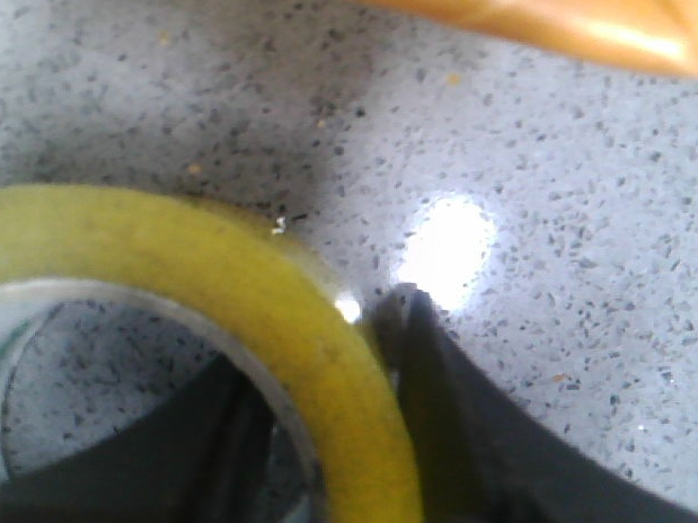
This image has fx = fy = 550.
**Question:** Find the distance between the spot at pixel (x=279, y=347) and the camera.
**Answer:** 86 mm

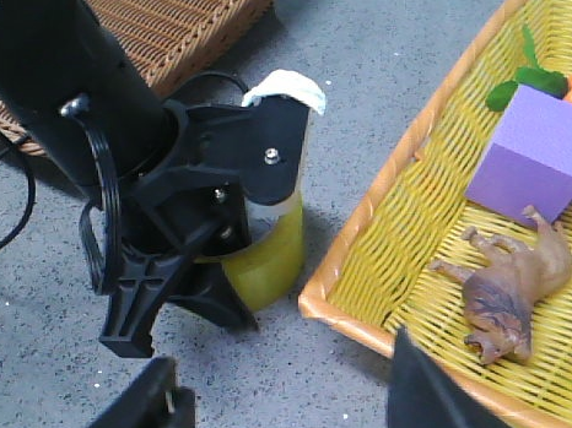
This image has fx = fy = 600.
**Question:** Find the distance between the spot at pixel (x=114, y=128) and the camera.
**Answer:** 264 mm

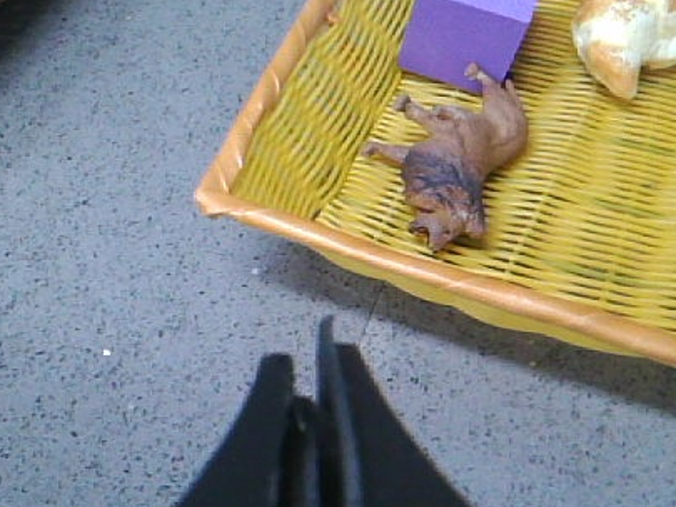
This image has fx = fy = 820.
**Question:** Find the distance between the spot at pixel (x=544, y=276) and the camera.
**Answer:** 390 mm

